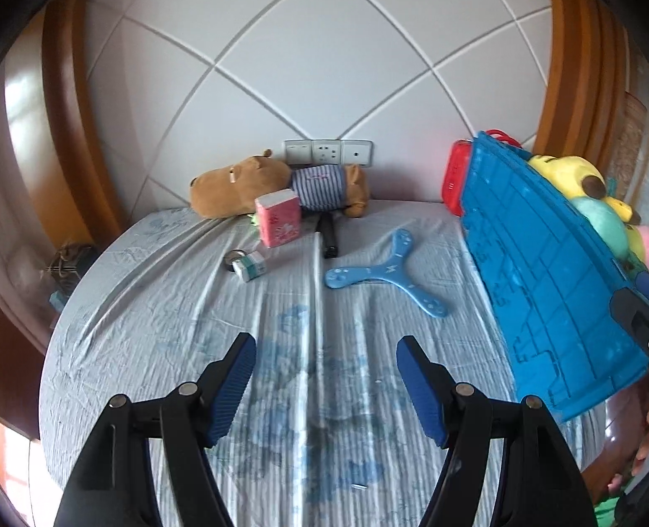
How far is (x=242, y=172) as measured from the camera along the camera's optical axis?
23.30 inches

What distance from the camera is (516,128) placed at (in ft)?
2.013

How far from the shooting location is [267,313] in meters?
0.464

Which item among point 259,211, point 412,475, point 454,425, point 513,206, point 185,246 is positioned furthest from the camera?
point 185,246

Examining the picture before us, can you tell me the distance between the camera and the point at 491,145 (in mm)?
410

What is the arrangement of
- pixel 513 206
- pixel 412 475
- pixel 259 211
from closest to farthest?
pixel 412 475 < pixel 513 206 < pixel 259 211

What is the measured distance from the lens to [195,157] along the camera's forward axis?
666mm

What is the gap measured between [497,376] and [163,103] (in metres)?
1.044

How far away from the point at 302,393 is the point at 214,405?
325 mm

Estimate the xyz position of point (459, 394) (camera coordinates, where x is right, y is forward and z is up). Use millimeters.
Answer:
(45, 69, -44)

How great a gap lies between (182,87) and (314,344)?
2.430ft

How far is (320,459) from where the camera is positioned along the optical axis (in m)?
0.280

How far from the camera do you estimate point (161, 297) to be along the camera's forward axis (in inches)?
18.91

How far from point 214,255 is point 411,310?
45.9 centimetres

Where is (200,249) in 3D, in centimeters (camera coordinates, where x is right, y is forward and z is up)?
(-31.1, 59.3, 3.6)

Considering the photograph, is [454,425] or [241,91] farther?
[241,91]

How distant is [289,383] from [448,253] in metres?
0.480

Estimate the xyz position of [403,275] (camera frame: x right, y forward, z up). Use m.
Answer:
(0.168, 0.529, -0.026)

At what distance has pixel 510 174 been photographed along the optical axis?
1.142 feet

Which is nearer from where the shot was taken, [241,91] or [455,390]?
[455,390]

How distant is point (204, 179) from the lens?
2.019 ft

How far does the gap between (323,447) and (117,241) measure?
815 mm

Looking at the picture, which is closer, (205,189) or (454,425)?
(454,425)
